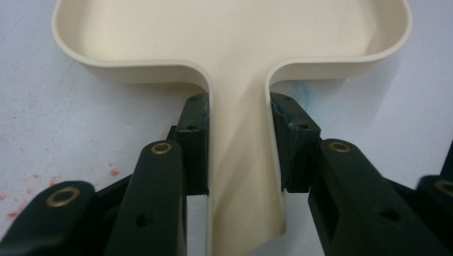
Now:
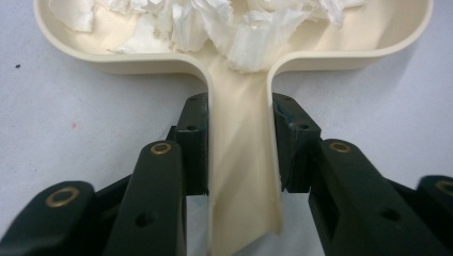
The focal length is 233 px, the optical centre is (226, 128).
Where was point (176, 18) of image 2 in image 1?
out of view
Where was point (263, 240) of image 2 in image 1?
hidden
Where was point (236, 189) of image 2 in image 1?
moved
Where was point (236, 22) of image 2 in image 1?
out of view
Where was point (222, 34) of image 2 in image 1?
out of view
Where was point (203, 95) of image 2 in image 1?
on the gripper
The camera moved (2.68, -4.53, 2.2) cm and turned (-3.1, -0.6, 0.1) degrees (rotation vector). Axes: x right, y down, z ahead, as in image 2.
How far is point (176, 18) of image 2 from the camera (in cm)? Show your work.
Same point in image 1: out of view, so can't triangulate
Estimated depth ≈ 10.2 cm
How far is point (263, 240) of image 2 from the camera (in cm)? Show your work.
Same point in image 1: hidden, so can't triangulate
Estimated depth ≈ 10.1 cm
